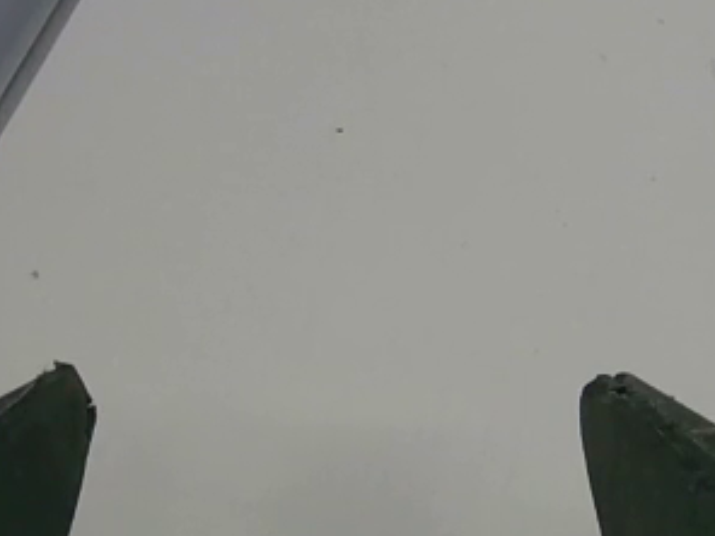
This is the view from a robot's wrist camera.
How much farther from the camera is pixel (390, 32) than pixel (663, 430)?
(A) 22.8cm
(B) 45.0cm
Answer: A
Estimate how far from the lens pixel (404, 392) is.
(A) 17.1cm
(B) 7.9cm
(C) 11.6cm
(D) 25.2cm
Answer: D
How much distance separates the camera from pixel (51, 59)?
(A) 391.0cm
(B) 38.9cm
(C) 84.0cm
(D) 181.2cm
Answer: B
Estimate the camera's range to pixel (643, 264).
(A) 25.6cm
(B) 16.7cm
Answer: A
